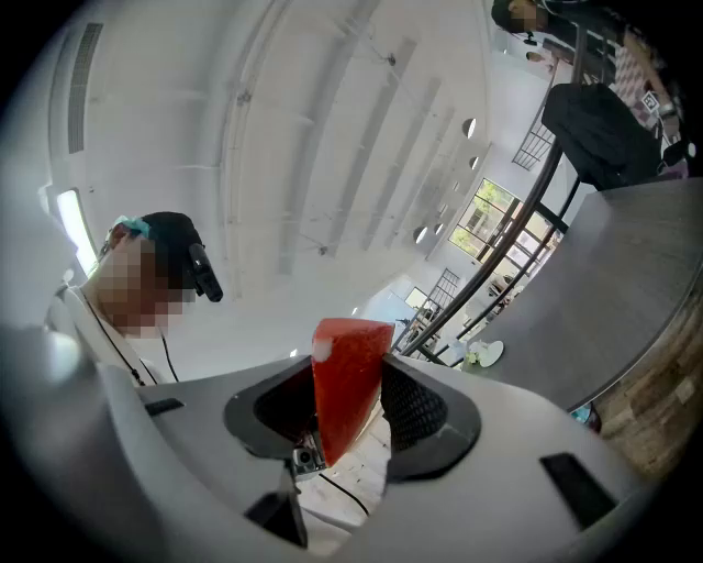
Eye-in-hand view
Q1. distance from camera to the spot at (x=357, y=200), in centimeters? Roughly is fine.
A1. 356cm

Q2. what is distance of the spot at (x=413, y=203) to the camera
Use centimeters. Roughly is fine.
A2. 527cm

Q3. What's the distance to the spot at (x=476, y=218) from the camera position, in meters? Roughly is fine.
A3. 6.16m

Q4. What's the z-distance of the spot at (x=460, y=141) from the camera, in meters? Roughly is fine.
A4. 4.44m

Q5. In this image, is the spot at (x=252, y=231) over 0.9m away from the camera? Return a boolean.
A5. true

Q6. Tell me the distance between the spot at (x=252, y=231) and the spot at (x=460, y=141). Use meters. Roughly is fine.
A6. 7.36m

